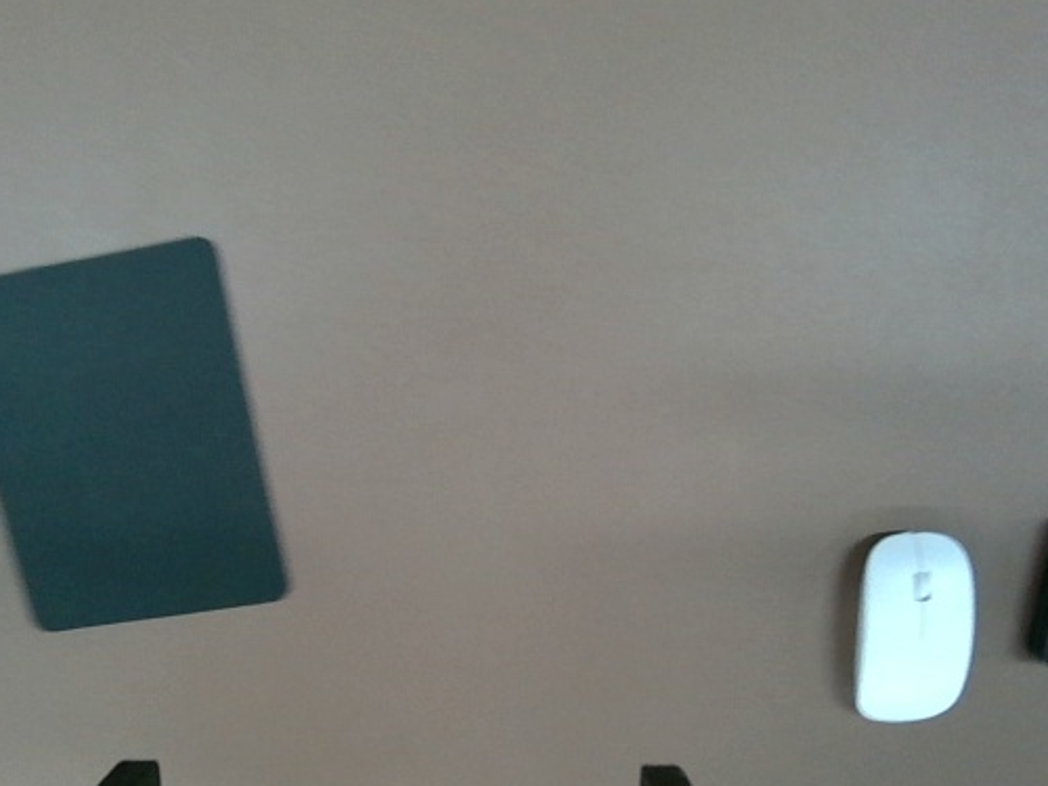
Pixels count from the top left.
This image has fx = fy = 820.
Tell me if the mouse would slide into a 3 cm opening without touching the sides. no
What would a ruler say the mouse is, lengthwise? Answer in cm. A rough figure will do. Just the number. 11
Find the distance between the mouse and the camera. Answer in cm. A rough figure will do. Just the number. 44
